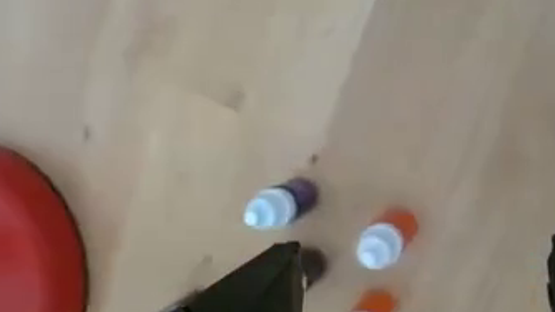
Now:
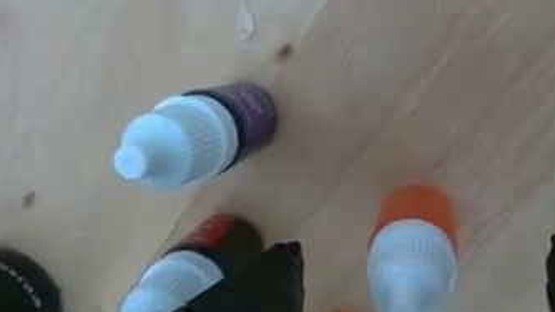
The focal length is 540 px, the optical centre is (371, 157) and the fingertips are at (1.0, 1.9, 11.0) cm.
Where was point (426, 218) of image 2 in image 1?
[388, 218]
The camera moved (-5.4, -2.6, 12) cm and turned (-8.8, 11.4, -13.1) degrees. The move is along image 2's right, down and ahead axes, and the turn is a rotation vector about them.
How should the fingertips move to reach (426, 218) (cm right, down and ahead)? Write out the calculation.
Same point in image 1: (388, 218)
Lens distortion: small
With the camera's turn undone = (388, 218) rotated by (8.8, -11.4, 13.1) degrees = (276, 125)
Shift in x = 276 - 426 = -150 px
Pixels from centre = 276 - 371 = -95 px
Depth = (focal length * move right - pixels from centre * move ahead) / shift = (540 * (-5.4) - (-95) * 12) / (-150) = (-2916 - (-1140)) / (-150) = -1776 / (-150) = 11.8 cm
Right of the camera = (x - centre x) * depth / focal length = (426 - 371) * 11.8 / 540 = 1.2 cm
Down from the camera = (y - centre y) * depth / focal length = (218 - 157) * 11.8 / 540 = 1.3 cm
Offset = (right, down, depth) - fingertips = (1.2, 1.3, 11.8) - (1.0, 1.9, 11.0) = (0.2, -0.6, 0.8) cm
Would closing now pinch that exact spot? maybe
